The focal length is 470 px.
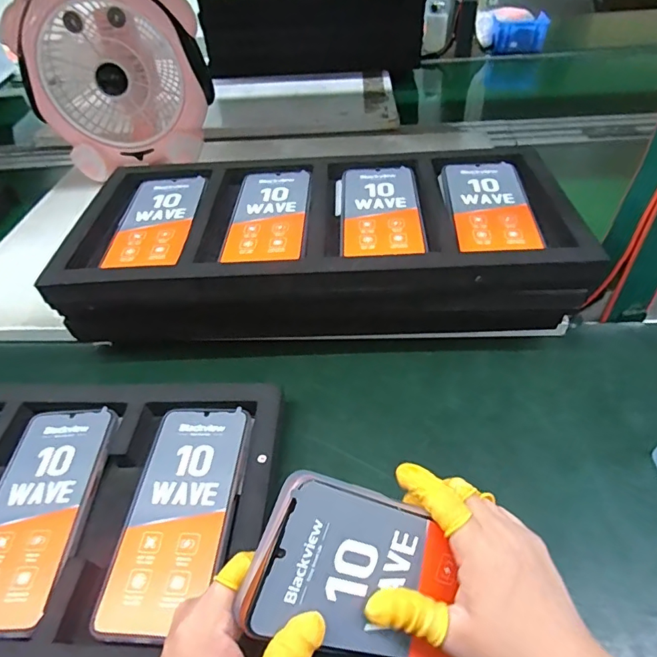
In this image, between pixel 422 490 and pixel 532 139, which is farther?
pixel 532 139

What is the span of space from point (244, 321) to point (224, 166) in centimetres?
20.7

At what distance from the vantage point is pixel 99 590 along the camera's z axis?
332mm

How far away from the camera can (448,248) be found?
16.49 inches

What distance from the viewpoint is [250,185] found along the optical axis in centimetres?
52.9

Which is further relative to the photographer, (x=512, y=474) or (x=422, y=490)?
(x=512, y=474)

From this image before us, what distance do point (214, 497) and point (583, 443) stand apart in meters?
0.306

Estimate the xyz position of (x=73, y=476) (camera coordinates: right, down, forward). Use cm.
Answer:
(-20.9, 12.1, 39.3)

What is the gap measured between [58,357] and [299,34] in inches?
36.80

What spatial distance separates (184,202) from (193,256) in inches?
4.66

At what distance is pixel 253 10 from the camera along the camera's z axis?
1.037m

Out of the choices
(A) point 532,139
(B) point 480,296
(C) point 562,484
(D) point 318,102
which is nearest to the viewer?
(C) point 562,484

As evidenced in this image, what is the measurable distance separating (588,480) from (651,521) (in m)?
0.049

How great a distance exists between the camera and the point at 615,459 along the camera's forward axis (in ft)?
1.264

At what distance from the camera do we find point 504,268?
15.37 inches

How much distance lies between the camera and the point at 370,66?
1.102 meters

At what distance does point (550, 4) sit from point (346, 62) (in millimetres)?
1366

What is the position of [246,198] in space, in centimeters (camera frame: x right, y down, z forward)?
(-8.8, -14.1, 51.2)

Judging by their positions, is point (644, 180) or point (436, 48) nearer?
point (644, 180)

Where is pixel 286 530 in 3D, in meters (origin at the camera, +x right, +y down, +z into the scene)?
(-0.020, 0.099, 0.231)

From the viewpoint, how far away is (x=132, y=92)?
2.413 feet

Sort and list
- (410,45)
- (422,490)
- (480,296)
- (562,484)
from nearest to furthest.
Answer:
(422,490) < (562,484) < (480,296) < (410,45)

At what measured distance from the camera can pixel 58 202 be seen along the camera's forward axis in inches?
28.91
